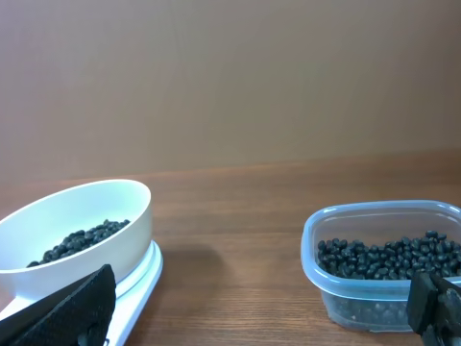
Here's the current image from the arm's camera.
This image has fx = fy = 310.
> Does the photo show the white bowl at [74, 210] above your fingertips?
yes
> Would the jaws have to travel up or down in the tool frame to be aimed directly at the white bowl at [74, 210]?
down
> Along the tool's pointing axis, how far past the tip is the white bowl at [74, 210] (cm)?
26.6
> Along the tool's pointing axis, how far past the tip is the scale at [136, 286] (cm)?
17.9
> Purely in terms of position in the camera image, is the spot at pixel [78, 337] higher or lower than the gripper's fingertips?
lower
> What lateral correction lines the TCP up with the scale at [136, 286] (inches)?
left 5.5
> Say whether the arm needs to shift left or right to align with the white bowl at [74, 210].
left
